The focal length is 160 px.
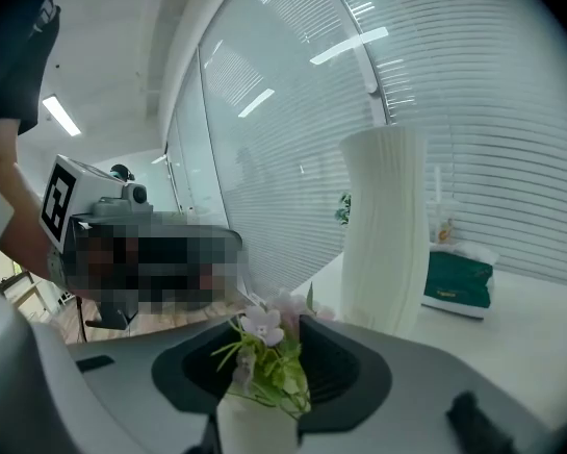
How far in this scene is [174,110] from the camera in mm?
1634

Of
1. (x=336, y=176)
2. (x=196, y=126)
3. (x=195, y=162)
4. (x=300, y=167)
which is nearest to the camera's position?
(x=336, y=176)

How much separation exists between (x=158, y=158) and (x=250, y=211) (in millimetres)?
3561

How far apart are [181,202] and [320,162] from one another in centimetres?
294.9

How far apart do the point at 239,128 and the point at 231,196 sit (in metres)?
0.448

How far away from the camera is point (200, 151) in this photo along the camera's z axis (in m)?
1.257

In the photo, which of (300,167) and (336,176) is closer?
(336,176)

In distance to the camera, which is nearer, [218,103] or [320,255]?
[320,255]

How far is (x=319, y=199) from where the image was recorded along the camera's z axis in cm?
56.8

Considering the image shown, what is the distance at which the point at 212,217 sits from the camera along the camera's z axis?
146.0 centimetres

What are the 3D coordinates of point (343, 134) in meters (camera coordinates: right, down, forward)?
(0.185, -0.279, 0.433)

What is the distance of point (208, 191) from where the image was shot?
1.354 meters

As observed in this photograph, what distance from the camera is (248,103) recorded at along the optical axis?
2.186ft

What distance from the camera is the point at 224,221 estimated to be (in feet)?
4.162

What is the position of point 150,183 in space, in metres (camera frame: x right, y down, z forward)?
(-2.933, -1.025, 2.766)

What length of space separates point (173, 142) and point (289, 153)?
2.511 meters

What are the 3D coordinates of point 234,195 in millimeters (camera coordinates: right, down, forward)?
(-324, -216, 1013)

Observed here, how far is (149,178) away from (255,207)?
11.526 feet

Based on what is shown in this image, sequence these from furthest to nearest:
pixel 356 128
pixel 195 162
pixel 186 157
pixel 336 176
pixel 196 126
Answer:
pixel 186 157, pixel 195 162, pixel 196 126, pixel 336 176, pixel 356 128

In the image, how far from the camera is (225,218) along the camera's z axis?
1.237 metres

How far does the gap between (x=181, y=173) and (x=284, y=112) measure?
2158mm

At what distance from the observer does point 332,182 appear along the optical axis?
51.4 centimetres

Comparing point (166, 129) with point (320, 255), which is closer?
point (320, 255)
